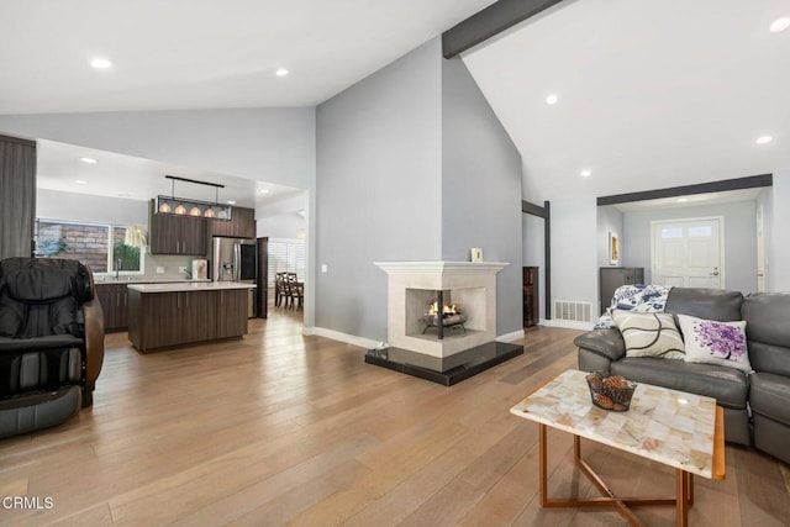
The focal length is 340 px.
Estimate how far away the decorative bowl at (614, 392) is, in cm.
161.9
